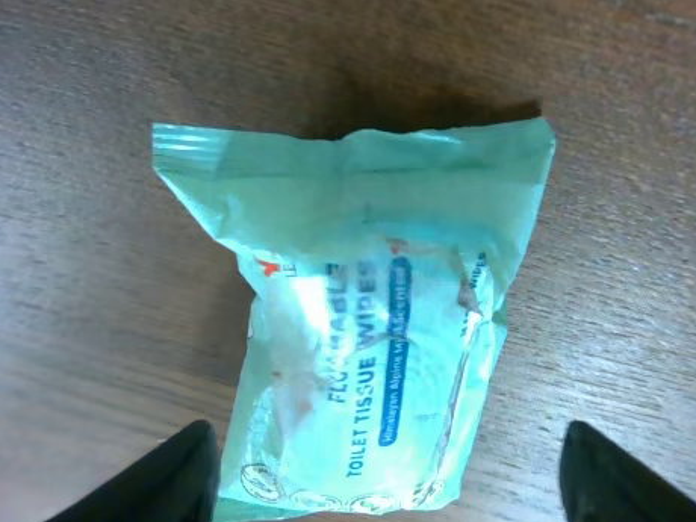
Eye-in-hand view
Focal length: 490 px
**Question:** The green packet near (374, 223) within 8cm of the fingers' ends?
A) Yes
B) No
**Answer:** A

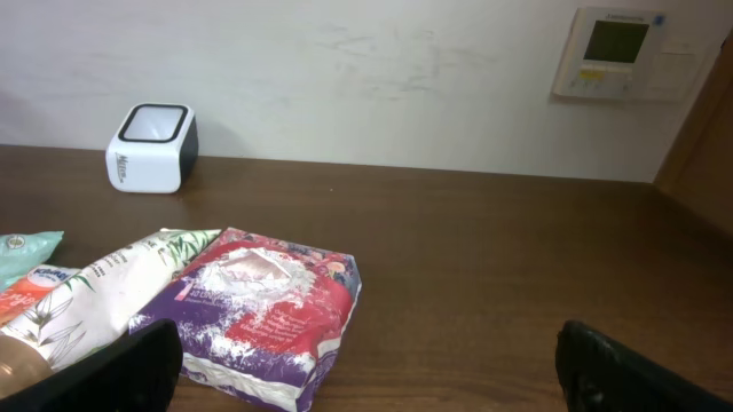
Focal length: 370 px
**Question:** The orange packet near (47, 276) within 25cm of the fingers' ends?
A) Yes
B) No
**Answer:** B

